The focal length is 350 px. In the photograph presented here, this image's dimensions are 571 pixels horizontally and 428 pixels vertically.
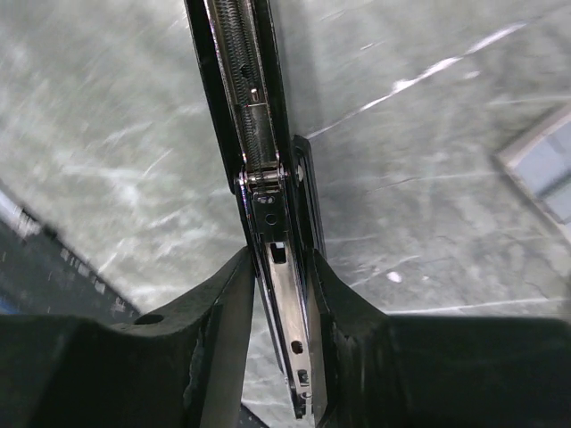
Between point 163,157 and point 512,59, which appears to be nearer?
point 512,59

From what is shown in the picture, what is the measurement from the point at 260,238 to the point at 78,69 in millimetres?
93

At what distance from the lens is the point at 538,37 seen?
11.7 cm

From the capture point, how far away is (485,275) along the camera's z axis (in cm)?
17.2

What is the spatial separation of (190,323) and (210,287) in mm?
28

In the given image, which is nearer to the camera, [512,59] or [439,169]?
[512,59]

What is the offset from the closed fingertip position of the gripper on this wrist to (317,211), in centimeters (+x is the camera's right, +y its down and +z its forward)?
(1.6, -1.9, 0.2)

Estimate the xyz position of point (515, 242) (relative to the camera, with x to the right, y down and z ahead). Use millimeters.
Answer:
(103, 14, 161)

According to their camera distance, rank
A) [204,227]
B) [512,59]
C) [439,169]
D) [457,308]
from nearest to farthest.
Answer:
[512,59]
[439,169]
[204,227]
[457,308]

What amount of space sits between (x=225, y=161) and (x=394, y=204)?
7.6 cm

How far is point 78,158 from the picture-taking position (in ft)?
0.487

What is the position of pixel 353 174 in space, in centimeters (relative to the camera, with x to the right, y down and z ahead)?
(2.6, -1.6, 14.7)

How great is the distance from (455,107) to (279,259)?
0.088 meters

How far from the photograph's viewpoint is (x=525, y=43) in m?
0.118

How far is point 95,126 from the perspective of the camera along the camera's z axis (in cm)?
14.1

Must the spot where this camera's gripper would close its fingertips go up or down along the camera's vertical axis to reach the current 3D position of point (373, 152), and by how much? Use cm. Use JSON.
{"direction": "up", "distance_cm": 4.3}

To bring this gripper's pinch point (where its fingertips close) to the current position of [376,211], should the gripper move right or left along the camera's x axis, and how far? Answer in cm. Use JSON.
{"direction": "right", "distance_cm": 4.3}

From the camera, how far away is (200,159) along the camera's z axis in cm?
14.6

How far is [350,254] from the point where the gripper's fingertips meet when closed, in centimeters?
3.9

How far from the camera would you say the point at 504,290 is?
0.579 feet

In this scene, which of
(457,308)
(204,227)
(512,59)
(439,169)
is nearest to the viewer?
(512,59)

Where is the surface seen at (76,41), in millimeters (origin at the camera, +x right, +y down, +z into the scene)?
(-77, -61, 124)

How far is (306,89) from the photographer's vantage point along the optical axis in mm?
130

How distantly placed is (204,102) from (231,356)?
92 mm

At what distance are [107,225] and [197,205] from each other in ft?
0.154

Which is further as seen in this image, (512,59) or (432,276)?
(432,276)

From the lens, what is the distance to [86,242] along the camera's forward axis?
0.173 m
